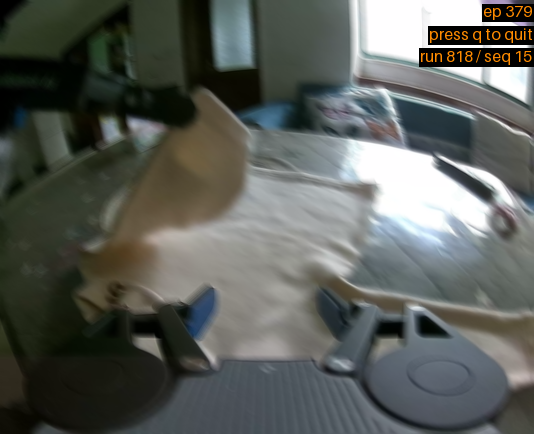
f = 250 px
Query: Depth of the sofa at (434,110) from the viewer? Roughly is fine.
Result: The sofa at (434,110) is at a depth of 1290 mm.
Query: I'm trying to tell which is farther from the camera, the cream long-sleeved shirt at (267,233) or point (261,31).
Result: Of the pair the cream long-sleeved shirt at (267,233) and point (261,31), the one farther out is point (261,31).
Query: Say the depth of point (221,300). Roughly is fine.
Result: The camera is separated from point (221,300) by 201 mm.
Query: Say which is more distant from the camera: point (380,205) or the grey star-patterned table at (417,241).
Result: Given point (380,205) and the grey star-patterned table at (417,241), the farther one from the lens is point (380,205).
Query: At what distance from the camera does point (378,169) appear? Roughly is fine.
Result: The estimated depth of point (378,169) from the camera is 410 mm.
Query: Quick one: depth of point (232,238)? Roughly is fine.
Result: Point (232,238) is at a depth of 267 mm.
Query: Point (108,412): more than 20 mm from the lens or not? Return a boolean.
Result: true
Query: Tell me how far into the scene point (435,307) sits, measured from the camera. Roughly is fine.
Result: Point (435,307) is at a depth of 172 mm.
